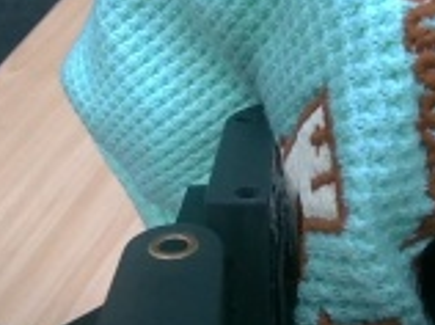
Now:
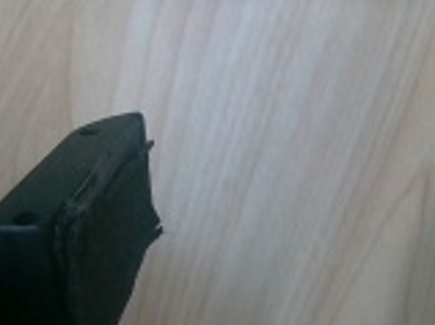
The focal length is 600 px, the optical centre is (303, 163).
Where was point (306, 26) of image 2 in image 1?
out of view
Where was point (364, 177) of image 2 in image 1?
out of view
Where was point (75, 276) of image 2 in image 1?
on the gripper
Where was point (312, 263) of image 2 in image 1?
out of view
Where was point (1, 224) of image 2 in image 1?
on the gripper
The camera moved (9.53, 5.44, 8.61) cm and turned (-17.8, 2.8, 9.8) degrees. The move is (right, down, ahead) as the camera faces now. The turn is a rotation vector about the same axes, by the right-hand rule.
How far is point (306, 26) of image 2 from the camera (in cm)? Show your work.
Match in image 1: out of view, so can't triangulate
Depth by eye ≈ 19.1 cm
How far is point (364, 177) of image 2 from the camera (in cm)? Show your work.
Match in image 1: out of view, so can't triangulate
Depth by eye ≈ 17.8 cm
